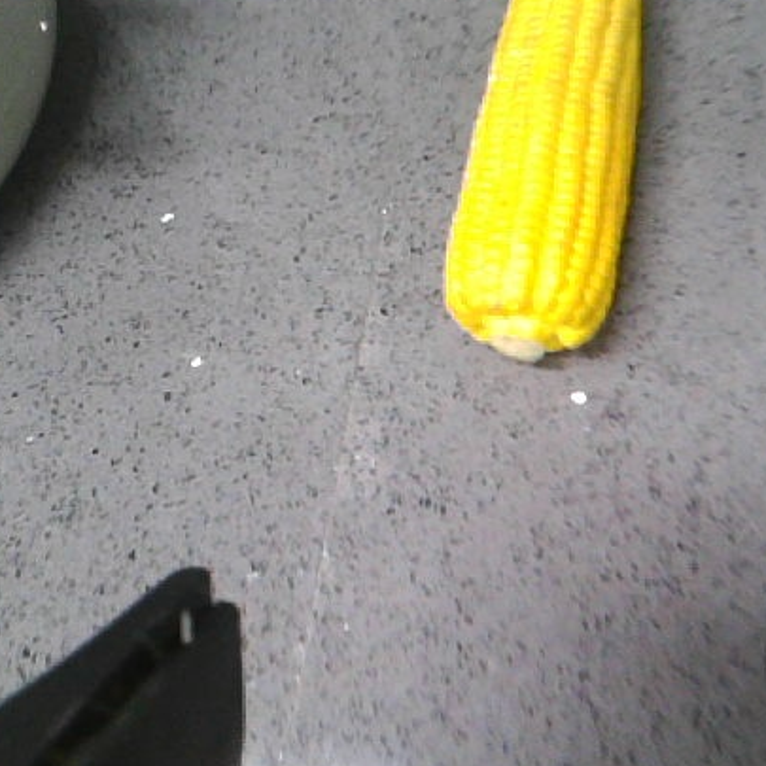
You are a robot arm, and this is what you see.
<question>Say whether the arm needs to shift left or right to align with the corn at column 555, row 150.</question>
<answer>Right.</answer>
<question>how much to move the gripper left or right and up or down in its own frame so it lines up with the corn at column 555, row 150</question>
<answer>Right: 0.7 inches, up: 1.4 inches.</answer>
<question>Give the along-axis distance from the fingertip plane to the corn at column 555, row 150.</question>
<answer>Approximately 7.2 inches.</answer>
